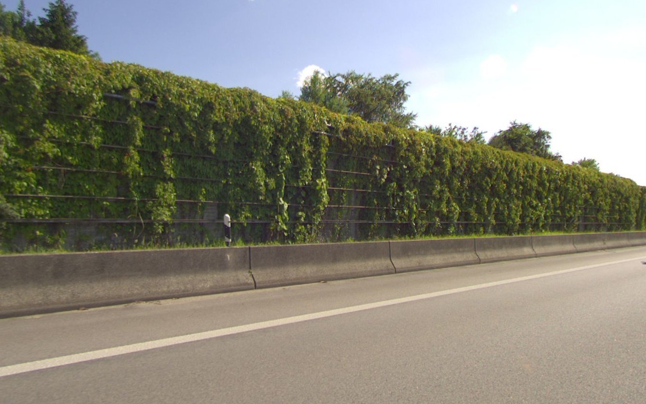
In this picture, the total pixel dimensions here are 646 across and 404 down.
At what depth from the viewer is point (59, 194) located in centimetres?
871

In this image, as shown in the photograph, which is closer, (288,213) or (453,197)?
(288,213)

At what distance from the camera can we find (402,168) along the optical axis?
55.2ft

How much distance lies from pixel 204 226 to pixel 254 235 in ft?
5.14

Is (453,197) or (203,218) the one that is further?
(453,197)

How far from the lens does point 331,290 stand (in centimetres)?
996

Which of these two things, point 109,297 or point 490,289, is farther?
point 490,289

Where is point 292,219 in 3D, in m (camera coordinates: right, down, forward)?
(-0.87, 0.47, 13.16)

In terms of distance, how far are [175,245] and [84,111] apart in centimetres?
342

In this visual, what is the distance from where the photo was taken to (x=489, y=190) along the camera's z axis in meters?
21.4

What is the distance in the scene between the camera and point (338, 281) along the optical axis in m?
11.3

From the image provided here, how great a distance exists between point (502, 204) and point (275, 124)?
45.1 feet

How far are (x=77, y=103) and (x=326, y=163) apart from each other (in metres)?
7.44

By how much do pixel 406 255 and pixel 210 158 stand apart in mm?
6371

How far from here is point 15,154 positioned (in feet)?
27.0

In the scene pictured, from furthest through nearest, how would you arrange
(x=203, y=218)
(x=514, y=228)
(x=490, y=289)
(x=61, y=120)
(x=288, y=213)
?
(x=514, y=228) > (x=288, y=213) > (x=203, y=218) > (x=490, y=289) > (x=61, y=120)

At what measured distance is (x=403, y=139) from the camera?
1659 cm

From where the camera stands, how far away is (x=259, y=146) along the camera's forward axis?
39.9 feet

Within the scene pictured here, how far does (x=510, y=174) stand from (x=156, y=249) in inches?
721

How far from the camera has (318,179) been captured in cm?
1369

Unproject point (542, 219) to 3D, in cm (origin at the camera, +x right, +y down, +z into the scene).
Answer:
(1113, 88, 2563)

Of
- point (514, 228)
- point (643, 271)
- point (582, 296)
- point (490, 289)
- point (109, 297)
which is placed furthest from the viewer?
point (514, 228)

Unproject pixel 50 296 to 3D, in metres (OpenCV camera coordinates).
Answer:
(-4.27, 1.42, 7.00)
